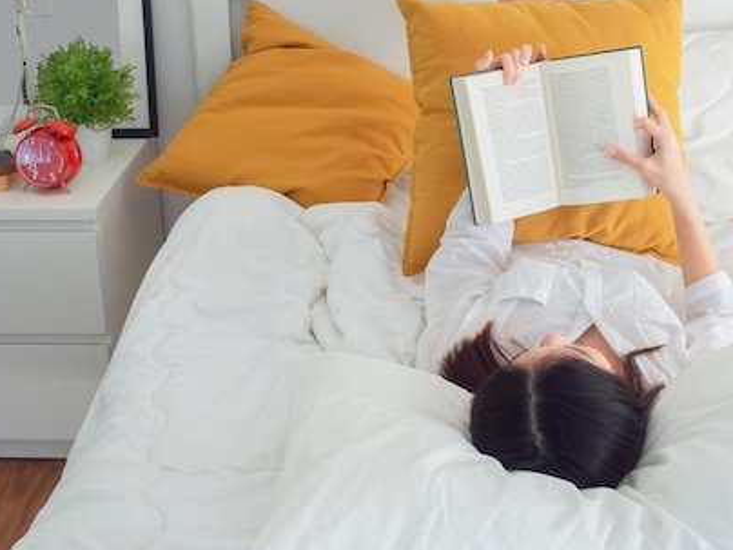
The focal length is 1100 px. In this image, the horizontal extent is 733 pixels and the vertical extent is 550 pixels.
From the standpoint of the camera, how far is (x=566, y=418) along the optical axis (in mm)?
1090

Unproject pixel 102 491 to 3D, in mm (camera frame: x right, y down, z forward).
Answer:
(-283, 231, 1189)

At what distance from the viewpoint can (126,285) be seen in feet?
6.95

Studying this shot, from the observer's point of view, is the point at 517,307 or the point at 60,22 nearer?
the point at 517,307

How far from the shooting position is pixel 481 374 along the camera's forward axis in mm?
1325

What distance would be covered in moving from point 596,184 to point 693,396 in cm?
51

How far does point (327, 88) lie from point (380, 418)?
1.09 m

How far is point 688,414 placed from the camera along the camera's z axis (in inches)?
43.6

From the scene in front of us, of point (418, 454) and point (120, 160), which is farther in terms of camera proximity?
point (120, 160)

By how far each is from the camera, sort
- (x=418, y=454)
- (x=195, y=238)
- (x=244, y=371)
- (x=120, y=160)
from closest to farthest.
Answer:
(x=418, y=454) → (x=244, y=371) → (x=195, y=238) → (x=120, y=160)

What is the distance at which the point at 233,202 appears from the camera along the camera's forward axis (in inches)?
73.8

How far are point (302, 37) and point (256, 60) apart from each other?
0.34 ft

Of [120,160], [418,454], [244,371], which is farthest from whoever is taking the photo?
[120,160]

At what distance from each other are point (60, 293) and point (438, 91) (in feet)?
2.55

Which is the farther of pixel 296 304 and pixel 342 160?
pixel 342 160

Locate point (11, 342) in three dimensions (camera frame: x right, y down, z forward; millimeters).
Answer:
(-655, 124, 2043)

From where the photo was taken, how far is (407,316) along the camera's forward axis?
61.8 inches

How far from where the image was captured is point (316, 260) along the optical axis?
1.76 meters

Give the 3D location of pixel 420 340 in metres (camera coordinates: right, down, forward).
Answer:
(0.07, 0.09, 1.49)

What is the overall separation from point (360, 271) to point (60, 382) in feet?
2.35

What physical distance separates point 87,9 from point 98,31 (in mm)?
47

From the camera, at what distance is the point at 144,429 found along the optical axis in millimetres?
1320

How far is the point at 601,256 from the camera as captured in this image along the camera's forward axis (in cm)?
167
